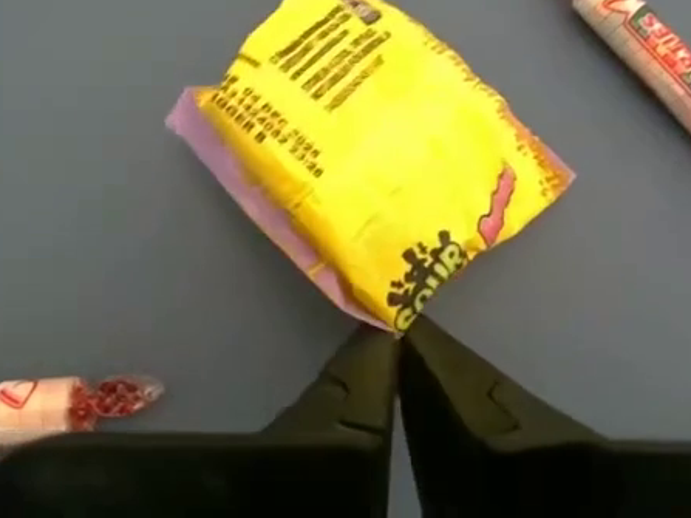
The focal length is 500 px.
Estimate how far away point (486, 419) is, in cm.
6.2
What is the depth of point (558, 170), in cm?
11.8
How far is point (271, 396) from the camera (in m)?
0.113
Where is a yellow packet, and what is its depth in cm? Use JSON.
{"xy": [391, 155], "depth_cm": 9.6}
